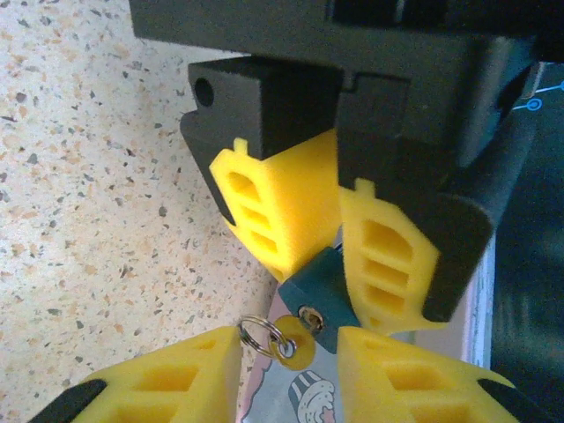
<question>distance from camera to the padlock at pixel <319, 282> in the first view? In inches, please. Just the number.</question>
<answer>4.0</answer>
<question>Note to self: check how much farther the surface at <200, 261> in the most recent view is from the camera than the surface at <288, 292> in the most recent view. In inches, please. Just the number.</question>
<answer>1.3</answer>
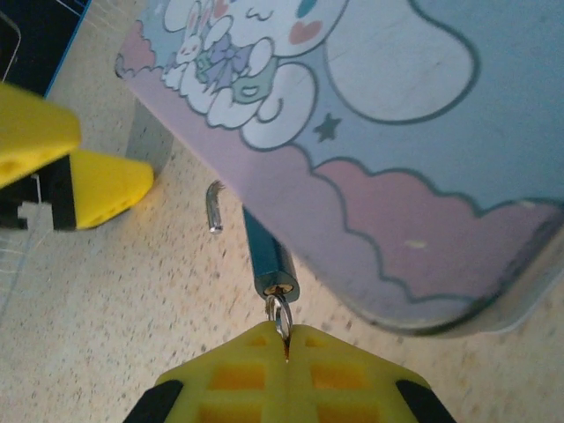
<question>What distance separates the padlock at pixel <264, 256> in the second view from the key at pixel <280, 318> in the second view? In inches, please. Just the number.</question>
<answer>0.7</answer>
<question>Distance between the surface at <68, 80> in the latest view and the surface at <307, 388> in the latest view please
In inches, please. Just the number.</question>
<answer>23.6</answer>
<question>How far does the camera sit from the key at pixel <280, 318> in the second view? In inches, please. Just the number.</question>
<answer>3.6</answer>
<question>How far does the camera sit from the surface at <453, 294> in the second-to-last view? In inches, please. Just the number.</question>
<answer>2.5</answer>
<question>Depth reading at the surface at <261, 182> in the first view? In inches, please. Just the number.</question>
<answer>3.1</answer>
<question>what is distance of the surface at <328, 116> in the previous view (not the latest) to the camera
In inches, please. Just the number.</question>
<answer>3.4</answer>
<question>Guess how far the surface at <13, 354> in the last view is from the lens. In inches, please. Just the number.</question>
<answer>12.5</answer>
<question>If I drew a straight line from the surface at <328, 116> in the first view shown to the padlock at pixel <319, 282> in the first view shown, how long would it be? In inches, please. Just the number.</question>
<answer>1.8</answer>
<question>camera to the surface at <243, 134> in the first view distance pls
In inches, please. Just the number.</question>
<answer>2.8</answer>
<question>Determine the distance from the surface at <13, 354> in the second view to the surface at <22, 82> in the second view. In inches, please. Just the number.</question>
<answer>19.8</answer>
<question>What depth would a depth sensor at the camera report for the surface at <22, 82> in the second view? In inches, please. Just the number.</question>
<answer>23.6</answer>
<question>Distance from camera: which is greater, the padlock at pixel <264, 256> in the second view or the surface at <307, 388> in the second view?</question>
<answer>padlock at pixel <264, 256> in the second view</answer>
